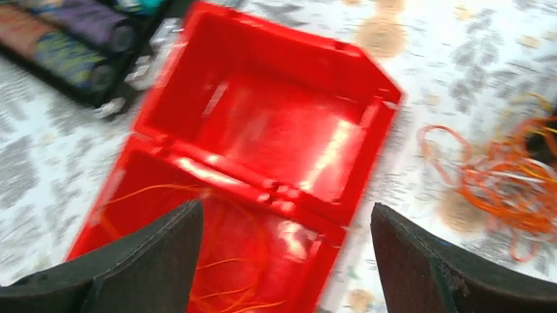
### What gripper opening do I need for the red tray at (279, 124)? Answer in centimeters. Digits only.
11.9

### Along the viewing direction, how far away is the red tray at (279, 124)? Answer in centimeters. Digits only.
35.1

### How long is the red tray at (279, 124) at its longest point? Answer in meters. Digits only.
0.177

